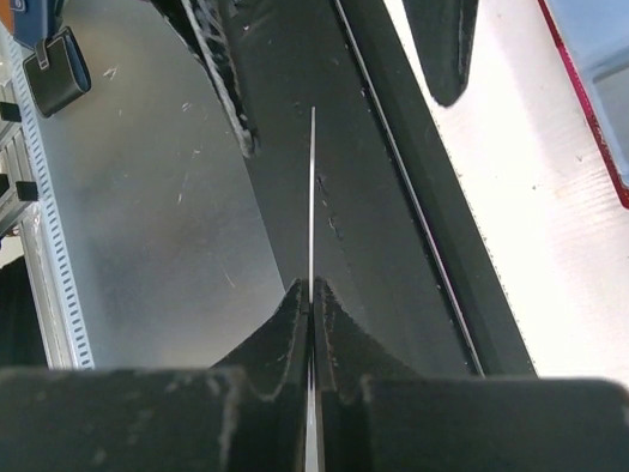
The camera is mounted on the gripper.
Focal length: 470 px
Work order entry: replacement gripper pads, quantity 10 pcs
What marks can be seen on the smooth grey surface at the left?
It has a few small, light scratches and scuffs.

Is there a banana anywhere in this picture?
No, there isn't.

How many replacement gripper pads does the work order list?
10 pcs

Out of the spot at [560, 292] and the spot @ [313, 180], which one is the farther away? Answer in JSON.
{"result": "spot @ [313, 180]"}

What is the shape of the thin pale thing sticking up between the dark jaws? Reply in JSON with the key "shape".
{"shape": "long, thin and straight"}

